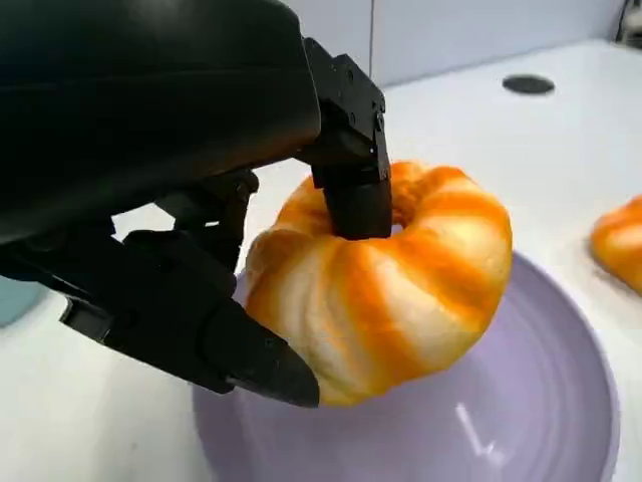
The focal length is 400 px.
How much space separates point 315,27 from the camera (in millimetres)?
380

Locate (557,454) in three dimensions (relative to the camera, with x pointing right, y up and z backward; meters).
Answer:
(0.100, -0.092, -0.169)

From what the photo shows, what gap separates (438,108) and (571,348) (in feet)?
0.970

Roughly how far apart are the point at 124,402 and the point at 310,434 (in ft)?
0.340

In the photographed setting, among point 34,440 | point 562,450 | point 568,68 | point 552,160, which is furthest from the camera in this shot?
point 568,68

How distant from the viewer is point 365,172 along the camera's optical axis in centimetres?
13.4

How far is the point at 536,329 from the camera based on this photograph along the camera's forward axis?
0.698 feet

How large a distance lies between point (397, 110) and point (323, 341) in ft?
1.170

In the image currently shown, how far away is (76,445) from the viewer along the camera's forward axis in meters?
0.197

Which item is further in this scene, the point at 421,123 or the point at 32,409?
the point at 421,123

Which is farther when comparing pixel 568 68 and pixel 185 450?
pixel 568 68

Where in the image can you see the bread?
(395,291)

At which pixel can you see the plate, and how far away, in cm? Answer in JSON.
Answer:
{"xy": [542, 423], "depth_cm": 18.2}

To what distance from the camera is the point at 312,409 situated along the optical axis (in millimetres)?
197

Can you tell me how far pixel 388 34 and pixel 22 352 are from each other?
0.422 meters

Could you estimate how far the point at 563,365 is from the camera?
19.6cm

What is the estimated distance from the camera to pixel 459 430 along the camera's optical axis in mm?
185

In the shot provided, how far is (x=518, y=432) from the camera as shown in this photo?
181mm

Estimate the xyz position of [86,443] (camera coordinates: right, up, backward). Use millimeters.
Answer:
(-121, -102, -197)
